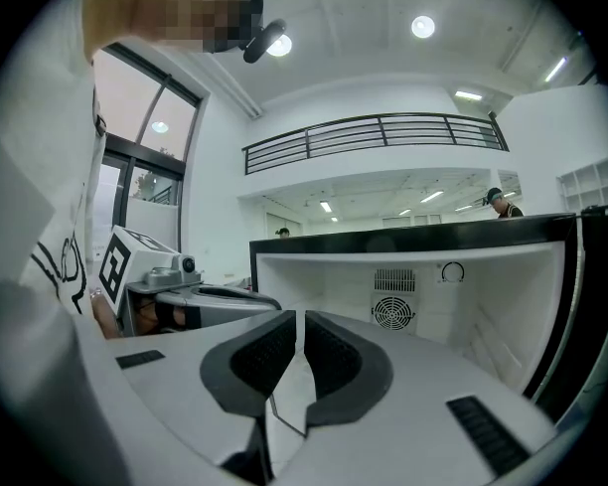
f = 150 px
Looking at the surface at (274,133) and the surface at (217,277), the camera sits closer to the surface at (217,277).
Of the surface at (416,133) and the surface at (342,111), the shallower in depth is the surface at (416,133).
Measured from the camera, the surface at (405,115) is 2.09 meters away.
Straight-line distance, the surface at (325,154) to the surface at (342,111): 1.09 meters.
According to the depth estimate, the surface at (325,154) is 2.67 meters from the camera.
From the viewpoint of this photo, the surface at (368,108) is 2.32 meters away.
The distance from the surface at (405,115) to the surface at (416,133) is 0.44 meters.
